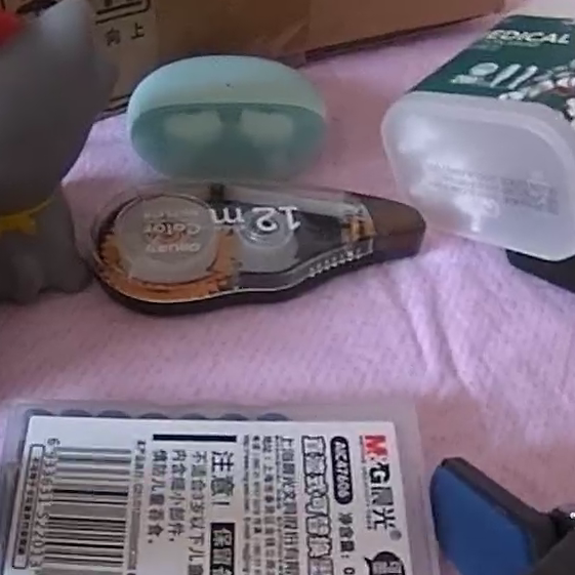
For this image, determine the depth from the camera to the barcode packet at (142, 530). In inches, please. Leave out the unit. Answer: 5.5
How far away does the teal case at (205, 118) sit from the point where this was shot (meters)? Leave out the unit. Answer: 0.210
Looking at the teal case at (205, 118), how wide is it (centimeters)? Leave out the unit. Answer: 5.7
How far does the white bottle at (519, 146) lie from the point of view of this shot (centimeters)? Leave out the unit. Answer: 16.4
